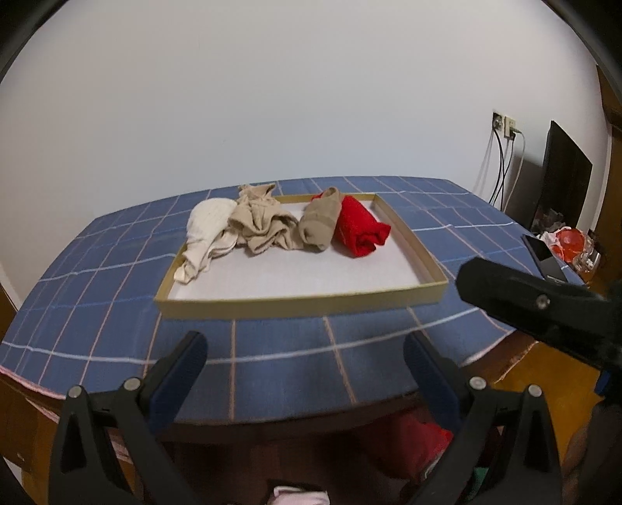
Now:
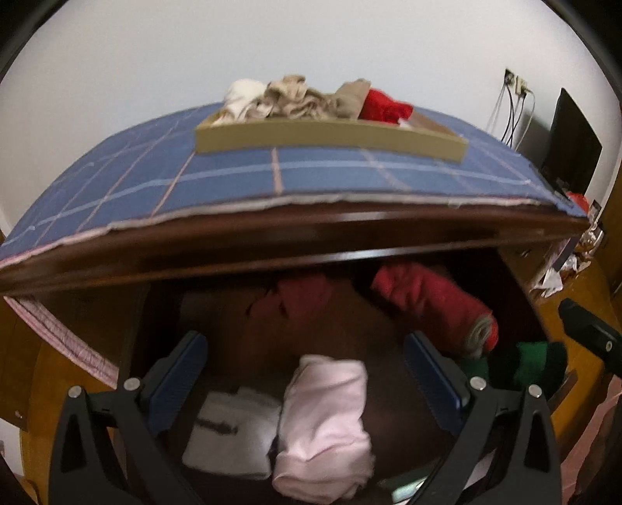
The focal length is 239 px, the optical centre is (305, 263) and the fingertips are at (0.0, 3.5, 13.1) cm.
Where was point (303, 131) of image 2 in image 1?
[261, 307]
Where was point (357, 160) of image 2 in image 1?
[316, 346]
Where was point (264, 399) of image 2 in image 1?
out of view
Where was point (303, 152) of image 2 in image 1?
[264, 326]
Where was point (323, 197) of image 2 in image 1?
[272, 419]
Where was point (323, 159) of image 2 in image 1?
[281, 348]
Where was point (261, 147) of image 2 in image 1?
[221, 320]
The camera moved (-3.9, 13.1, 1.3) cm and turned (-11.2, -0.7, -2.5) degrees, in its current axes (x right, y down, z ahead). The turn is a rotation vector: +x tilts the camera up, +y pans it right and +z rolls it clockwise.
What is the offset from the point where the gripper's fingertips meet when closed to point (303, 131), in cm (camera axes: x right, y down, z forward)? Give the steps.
In image 1: (261, 307)
Lens distortion: too large to triangulate
Estimated depth ≈ 21.8 cm
Right of the camera ≈ -0.3 cm
Down from the camera ≈ -13.5 cm
Offset = (right, down, depth) − fingertips = (-0.3, -13.5, 21.8) − (0.0, 3.5, 13.1) = (-0.3, -17.0, 8.7) cm
Between the fingers? no
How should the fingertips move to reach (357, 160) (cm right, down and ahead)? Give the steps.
In image 1: (316, 346)
Lens distortion: too large to triangulate
Estimated depth ≈ 21.0 cm
Right of the camera ≈ 5.0 cm
Down from the camera ≈ -9.9 cm
Offset = (right, down, depth) − fingertips = (5.0, -9.9, 21.0) − (0.0, 3.5, 13.1) = (5.0, -13.4, 7.9) cm
Between the fingers? no
